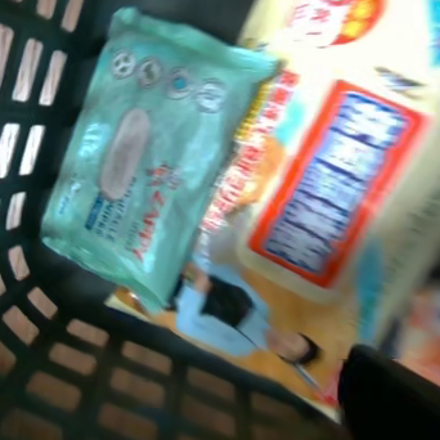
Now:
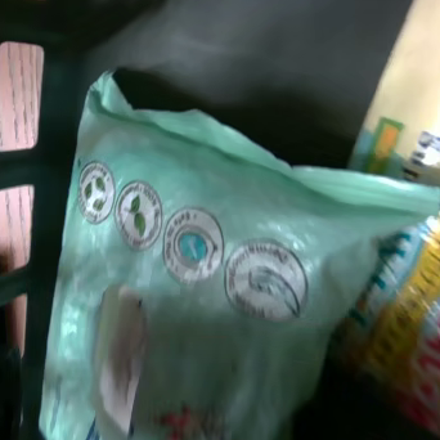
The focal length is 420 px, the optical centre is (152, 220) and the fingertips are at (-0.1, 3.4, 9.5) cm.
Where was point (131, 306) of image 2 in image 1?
[140, 115]
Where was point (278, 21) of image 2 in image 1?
out of view
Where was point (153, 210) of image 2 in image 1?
[159, 69]
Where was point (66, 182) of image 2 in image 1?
[87, 62]
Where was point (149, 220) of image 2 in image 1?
[157, 74]
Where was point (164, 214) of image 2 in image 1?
[165, 70]
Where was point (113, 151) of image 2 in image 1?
[135, 43]
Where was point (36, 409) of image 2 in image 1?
[36, 207]
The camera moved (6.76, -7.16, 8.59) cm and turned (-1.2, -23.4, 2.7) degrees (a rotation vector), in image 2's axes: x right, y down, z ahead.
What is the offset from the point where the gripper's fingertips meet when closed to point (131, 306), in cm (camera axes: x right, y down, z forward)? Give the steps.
In image 1: (140, 115)
Lens distortion: small
Without the rotation = (140, 115) rotated by (1.2, 23.4, -2.7) degrees = (314, 94)
Shift in y = 94 - 306 = -212 px
Pixels from centre = 94 - 220 = -126 px
Depth = (focal length * move down - pixels from centre * move ahead) / shift = (420 * (-7.16) - (-126) * 8.59) / (-212) = (-3007.2 - (-1082.34)) / (-212) = -1924.86 / (-212) = 9.1 cm
Right of the camera = (x - centre x) * depth / focal length = (131 - 152) * 9.1 / 420 = -0.5 cm
Down from the camera = (y - centre y) * depth / focal length = (306 - 220) * 9.1 / 420 = 1.9 cm
From the fingertips = (right, down, depth) - fingertips = (-0.5, 1.9, 9.1) - (-0.1, 3.4, 9.5) = (-0.4, -1.5, -0.4) cm
Between the fingers? maybe
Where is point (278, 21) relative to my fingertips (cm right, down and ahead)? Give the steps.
In image 1: out of view, so can't triangulate
Depth ~ 8.7 cm
Right of the camera = (x - centre x) * depth / focal length = (278 - 152) * 8.7 / 420 = 2.6 cm
Down from the camera = (y - centre y) * depth / focal length = (21 - 220) * 8.7 / 420 = -4.1 cm
From the fingertips = (right, down, depth) - fingertips = (2.6, -4.1, 8.7) - (-0.1, 3.4, 9.5) = (2.7, -7.5, -0.8) cm
Between the fingers? no
